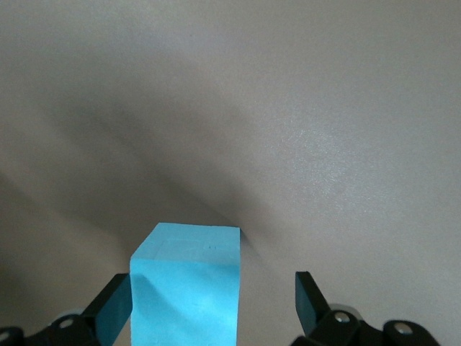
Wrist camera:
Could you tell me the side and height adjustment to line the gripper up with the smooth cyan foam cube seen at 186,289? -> Shift it 1.4 cm left and 0.2 cm down.
